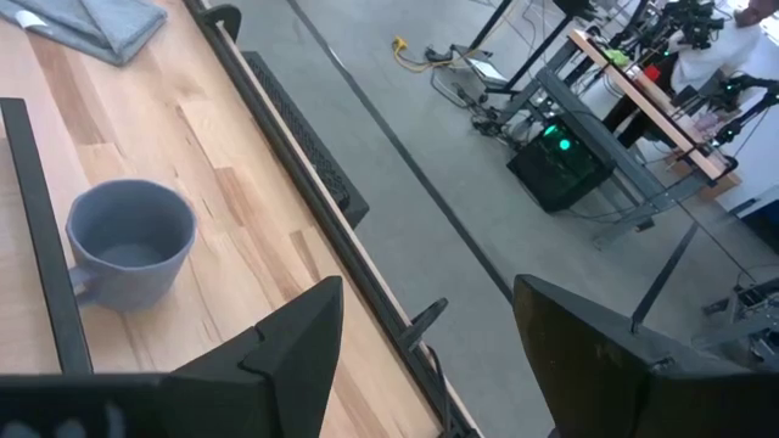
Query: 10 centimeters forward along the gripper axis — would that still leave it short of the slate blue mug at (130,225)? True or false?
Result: true
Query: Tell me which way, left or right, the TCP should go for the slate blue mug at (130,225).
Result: left
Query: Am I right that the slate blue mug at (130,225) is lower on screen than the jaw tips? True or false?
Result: false
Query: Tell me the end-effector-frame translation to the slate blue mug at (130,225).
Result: 24.9 centimeters left / 7.4 centimeters down / 23.7 centimeters forward
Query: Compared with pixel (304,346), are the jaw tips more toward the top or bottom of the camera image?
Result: top
